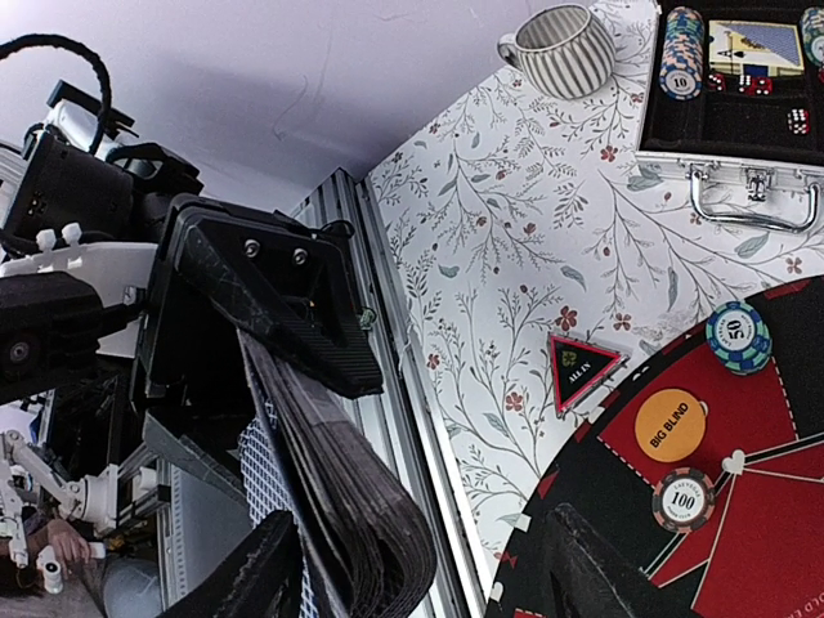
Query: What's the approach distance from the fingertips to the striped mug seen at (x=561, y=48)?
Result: around 348 mm
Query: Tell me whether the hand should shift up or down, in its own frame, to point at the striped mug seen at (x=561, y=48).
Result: up
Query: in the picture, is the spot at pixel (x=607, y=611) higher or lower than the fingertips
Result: lower
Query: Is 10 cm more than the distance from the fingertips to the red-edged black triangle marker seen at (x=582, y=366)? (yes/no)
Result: no
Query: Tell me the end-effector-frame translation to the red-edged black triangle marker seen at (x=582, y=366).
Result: 121 mm right, 79 mm down, 190 mm forward
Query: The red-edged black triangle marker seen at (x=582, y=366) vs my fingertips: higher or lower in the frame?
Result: higher
